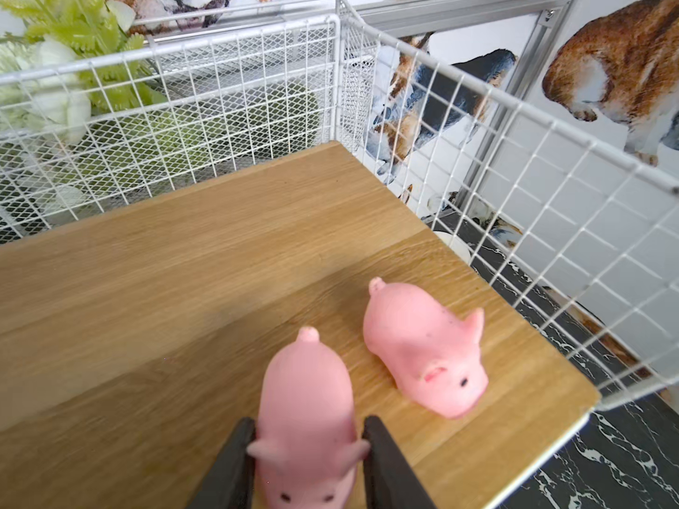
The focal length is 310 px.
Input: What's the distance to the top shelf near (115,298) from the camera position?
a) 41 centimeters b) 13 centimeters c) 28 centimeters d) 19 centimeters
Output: b) 13 centimeters
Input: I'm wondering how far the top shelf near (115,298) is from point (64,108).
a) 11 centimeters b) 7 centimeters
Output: a) 11 centimeters
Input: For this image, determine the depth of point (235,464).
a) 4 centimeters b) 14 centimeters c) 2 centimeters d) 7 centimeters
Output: d) 7 centimeters
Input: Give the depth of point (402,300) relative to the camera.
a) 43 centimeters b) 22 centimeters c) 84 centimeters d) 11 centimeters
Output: d) 11 centimeters
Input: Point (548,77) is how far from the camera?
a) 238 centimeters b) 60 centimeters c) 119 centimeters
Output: b) 60 centimeters
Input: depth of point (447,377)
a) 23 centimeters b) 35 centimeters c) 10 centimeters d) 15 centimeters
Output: c) 10 centimeters
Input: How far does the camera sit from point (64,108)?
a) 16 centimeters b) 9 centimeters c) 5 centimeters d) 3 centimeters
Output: a) 16 centimeters
